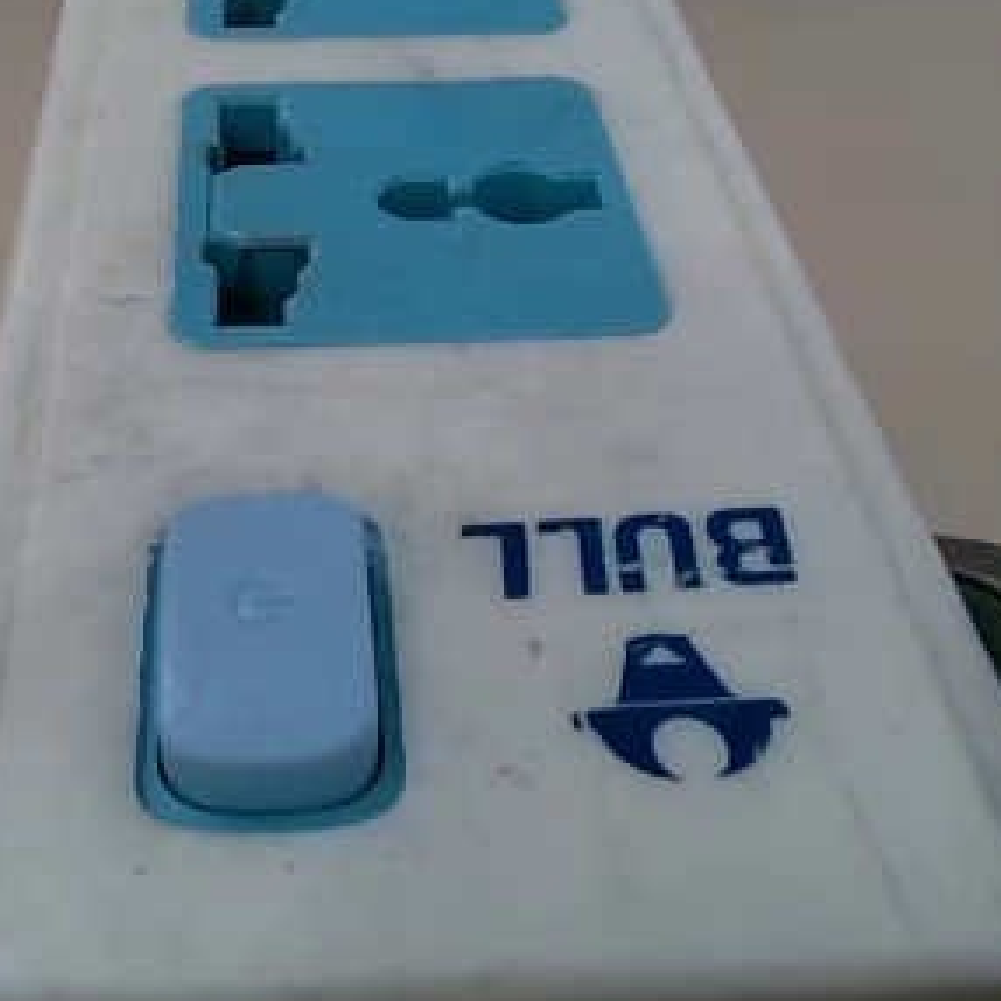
How wide do my fingers need to spread to hold the pale blue switch (m)? Round it. Answer in JSON.
=> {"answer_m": 0.01}
How far back from the lens is the blue printed logo @ (666, 680) (m)? Round it. Answer in JSON.
=> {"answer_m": 0.07}
